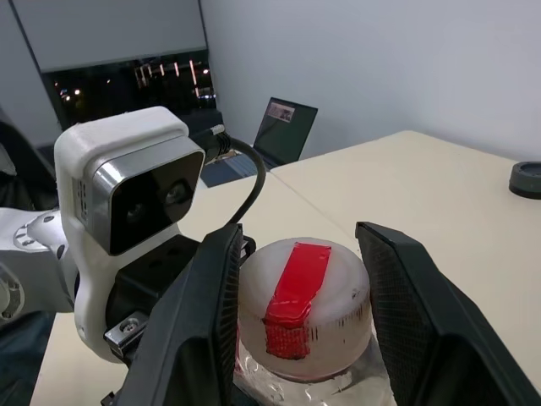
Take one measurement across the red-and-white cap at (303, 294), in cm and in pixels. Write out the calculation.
Physical size: about 4.1 cm
Endpoints: (299, 239), (310, 379)
Size in pixels = sqrt((310 - 299)^2 + (379 - 239)^2) = 140 px
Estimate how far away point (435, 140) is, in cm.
73.7
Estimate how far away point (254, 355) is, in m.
0.093
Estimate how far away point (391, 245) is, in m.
0.078
